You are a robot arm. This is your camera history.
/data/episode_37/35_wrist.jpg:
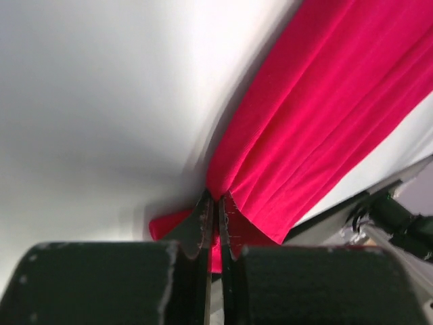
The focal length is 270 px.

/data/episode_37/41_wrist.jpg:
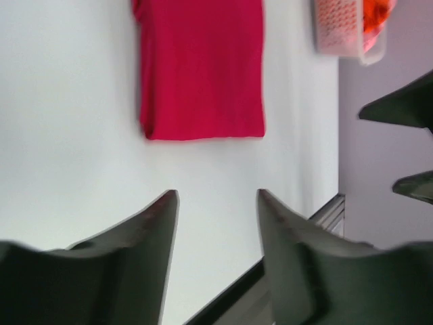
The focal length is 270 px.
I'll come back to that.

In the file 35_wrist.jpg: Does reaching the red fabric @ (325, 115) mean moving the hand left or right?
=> Right.
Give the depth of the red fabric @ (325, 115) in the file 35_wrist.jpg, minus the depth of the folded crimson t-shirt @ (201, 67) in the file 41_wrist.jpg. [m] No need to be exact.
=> -0.14 metres.
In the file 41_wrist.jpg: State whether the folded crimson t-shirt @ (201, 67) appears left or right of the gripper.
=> Left.
